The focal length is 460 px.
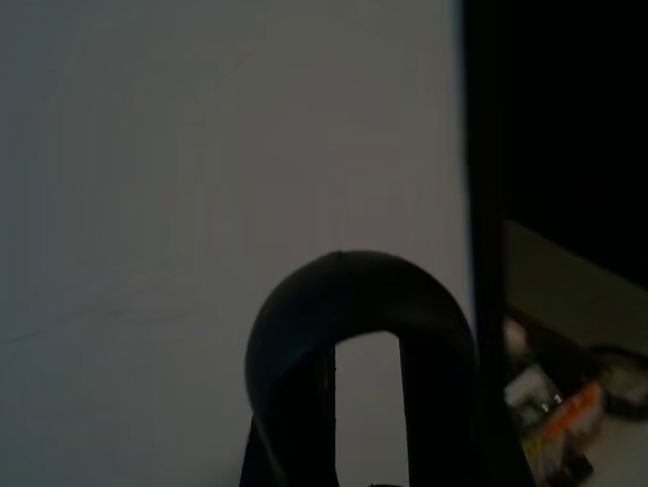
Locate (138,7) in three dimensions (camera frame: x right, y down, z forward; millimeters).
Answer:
(-95, -121, 229)

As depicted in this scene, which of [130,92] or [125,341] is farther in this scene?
[125,341]

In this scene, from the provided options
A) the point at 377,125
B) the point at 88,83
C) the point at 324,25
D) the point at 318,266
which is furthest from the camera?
the point at 377,125

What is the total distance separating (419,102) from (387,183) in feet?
0.20

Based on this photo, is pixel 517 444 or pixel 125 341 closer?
pixel 517 444

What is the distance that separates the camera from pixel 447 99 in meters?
0.33

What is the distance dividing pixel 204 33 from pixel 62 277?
0.538 feet

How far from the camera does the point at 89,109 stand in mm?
240

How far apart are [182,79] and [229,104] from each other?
0.03 meters

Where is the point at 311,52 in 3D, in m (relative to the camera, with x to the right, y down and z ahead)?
(-0.008, -0.118, 0.276)

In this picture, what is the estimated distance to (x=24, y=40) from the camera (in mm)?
217

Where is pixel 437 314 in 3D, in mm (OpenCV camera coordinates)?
(16, 10, 62)

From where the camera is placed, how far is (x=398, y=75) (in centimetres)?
30.5

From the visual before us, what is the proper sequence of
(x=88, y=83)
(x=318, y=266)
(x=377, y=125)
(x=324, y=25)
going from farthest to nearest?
(x=377, y=125) > (x=324, y=25) > (x=88, y=83) > (x=318, y=266)

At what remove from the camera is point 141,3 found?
0.753 feet

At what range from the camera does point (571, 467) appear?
0.78 meters

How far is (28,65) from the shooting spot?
22.1cm

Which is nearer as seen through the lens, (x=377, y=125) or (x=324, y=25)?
(x=324, y=25)

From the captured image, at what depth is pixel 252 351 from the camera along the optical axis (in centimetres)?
7.2

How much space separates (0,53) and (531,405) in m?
0.81

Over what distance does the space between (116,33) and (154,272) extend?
14.0cm

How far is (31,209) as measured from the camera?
24.8 centimetres
